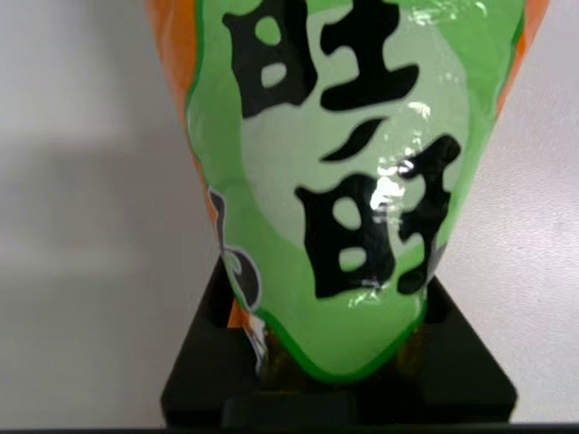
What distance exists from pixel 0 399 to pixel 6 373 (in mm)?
12

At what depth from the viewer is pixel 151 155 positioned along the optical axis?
0.510ft

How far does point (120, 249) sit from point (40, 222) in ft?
0.121

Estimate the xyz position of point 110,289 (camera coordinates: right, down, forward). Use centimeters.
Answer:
(-7.3, 2.9, 15.6)

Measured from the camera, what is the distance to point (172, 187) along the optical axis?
0.505 ft

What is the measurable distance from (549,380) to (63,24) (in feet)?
0.776

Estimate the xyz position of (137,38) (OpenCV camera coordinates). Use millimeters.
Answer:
(-61, -72, 157)

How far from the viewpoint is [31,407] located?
15.7cm

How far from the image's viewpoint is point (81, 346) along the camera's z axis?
0.156 metres

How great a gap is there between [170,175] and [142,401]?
9.1 cm

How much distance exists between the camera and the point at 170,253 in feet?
0.503

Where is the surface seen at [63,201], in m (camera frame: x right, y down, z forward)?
(-0.093, -0.007, 0.158)

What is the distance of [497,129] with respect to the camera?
145mm

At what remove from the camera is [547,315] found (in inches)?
5.61

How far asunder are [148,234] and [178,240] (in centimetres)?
1.3

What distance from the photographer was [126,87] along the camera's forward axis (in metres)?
0.157

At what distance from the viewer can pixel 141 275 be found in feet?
0.506

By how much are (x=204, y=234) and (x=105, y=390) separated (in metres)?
0.076
